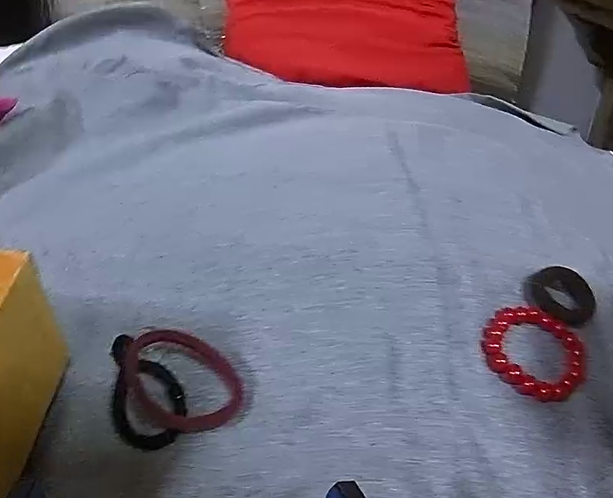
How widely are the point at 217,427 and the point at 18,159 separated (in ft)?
1.086

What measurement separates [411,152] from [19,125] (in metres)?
0.361

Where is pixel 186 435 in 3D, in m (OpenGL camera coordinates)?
(-0.048, -0.076, -0.186)

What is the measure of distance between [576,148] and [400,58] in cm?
29.9

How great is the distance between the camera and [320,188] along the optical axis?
36.1cm

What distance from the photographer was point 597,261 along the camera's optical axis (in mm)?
333

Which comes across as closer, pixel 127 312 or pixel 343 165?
pixel 127 312

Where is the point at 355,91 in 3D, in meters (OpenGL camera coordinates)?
(0.071, 0.206, -0.625)

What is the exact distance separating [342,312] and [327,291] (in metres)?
0.018

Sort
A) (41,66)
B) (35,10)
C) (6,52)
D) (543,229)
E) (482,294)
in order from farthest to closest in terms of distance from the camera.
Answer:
(35,10), (6,52), (41,66), (543,229), (482,294)

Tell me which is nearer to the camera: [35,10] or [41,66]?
[41,66]

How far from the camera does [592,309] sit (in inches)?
10.39

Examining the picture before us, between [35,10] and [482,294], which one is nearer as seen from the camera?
[482,294]

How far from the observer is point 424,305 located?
10.18 inches

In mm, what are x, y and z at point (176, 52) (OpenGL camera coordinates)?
(-142, 247, -559)

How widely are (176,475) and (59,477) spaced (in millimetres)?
48

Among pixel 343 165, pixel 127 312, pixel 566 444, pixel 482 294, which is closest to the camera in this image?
pixel 566 444

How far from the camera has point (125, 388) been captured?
196mm

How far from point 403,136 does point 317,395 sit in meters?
0.336

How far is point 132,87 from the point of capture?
48.4cm

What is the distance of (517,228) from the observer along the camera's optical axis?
348mm

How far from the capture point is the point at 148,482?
0.165 meters

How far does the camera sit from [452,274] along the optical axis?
0.284 meters
